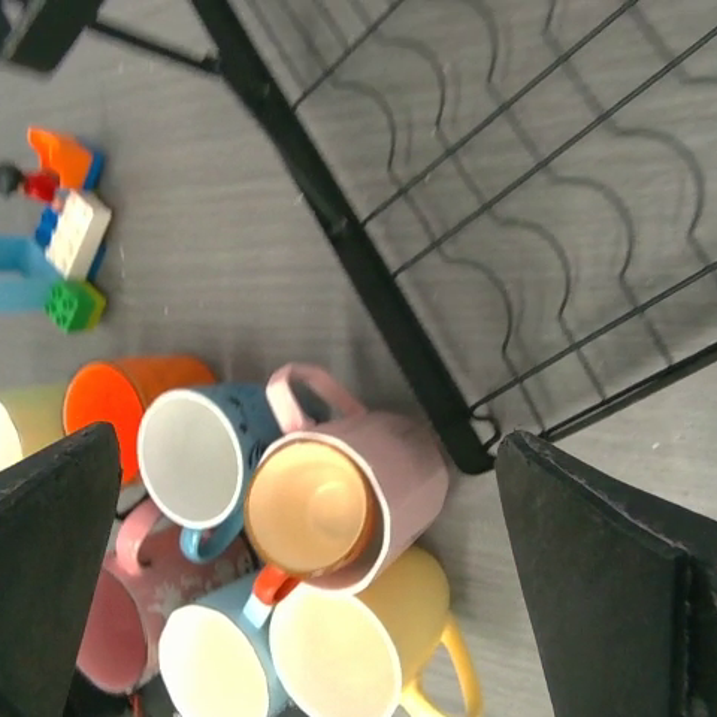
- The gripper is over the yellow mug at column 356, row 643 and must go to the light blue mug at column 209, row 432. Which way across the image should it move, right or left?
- left
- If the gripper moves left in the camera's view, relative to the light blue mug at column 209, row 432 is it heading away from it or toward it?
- toward it
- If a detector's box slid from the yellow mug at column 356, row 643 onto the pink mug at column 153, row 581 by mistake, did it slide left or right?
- left
